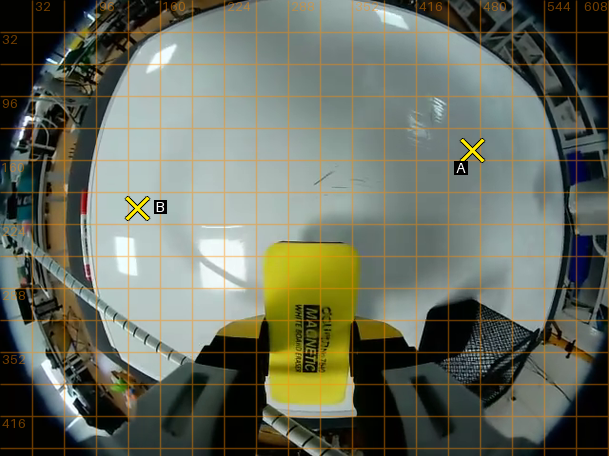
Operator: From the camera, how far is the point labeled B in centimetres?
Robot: The depth is 15.6 centimetres.
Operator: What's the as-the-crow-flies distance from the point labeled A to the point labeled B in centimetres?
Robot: Around 36.3 centimetres, point to point.
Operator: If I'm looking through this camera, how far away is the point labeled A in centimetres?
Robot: Its depth is about 14.6 centimetres.
